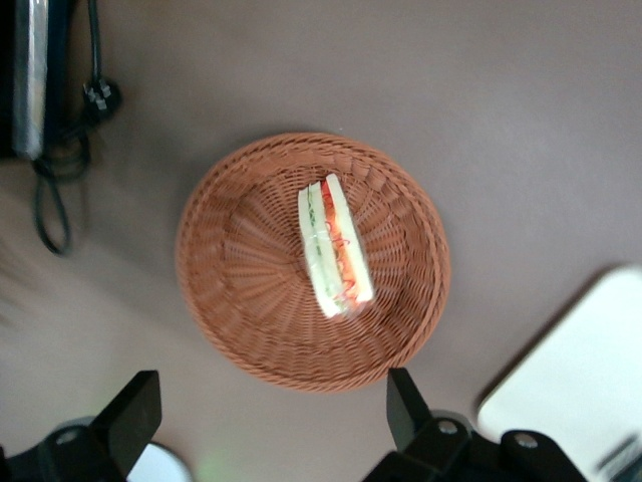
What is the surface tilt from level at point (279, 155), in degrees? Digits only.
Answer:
60
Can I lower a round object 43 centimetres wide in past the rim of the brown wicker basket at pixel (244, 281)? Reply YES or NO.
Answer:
NO
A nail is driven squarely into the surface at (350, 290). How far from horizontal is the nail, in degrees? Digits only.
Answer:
49
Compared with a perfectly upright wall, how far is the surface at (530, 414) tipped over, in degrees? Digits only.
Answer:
88
